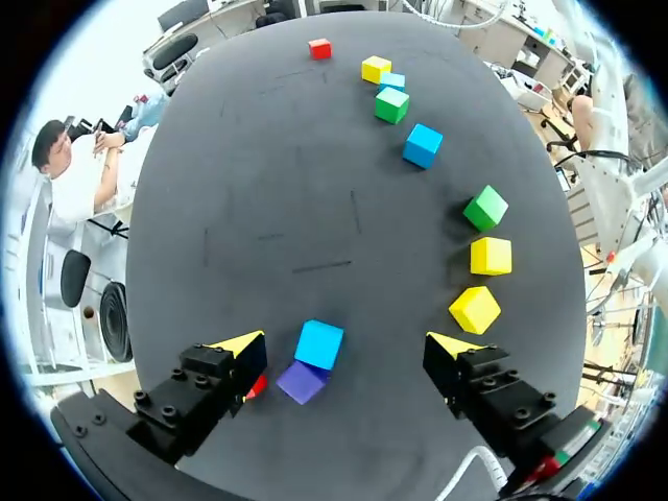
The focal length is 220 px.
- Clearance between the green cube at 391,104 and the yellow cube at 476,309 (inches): 7.5 in
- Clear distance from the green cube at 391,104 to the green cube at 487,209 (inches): 4.7 in
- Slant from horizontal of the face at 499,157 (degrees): 0°
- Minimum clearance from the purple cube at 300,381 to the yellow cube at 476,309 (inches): 4.6 in
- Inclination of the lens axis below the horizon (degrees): 77°
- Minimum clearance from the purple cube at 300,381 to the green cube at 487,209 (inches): 7.5 in
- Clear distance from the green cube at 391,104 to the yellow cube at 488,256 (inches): 6.1 in
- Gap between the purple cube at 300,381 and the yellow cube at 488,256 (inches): 6.1 in
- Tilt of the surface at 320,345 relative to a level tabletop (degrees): 5°
